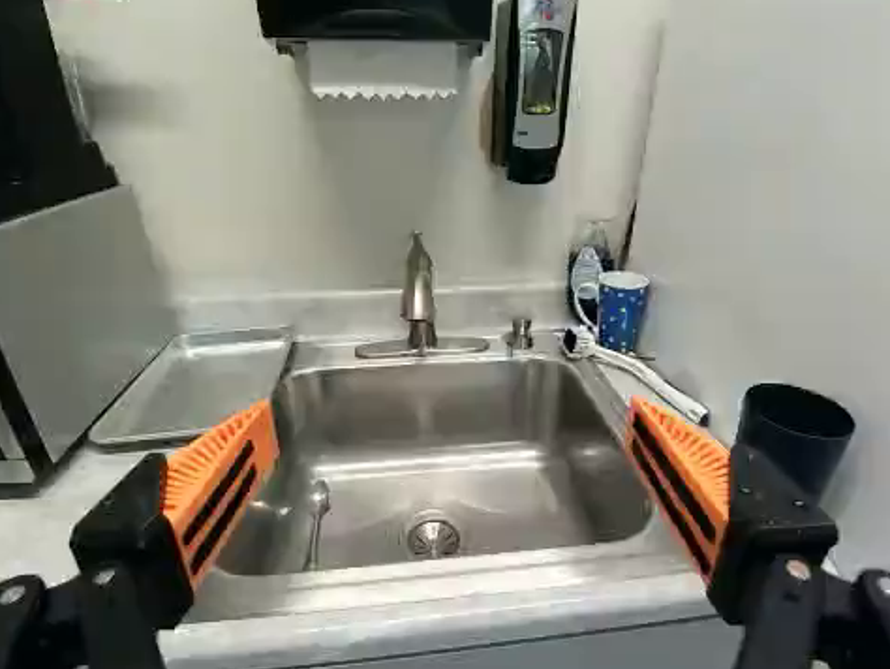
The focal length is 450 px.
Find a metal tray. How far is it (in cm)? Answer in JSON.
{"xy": [207, 374], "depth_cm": 80.0}
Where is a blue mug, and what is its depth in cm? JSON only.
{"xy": [624, 290], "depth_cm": 78.8}
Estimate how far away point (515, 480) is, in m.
0.837
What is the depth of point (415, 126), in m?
0.819
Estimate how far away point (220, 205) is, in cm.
84.3
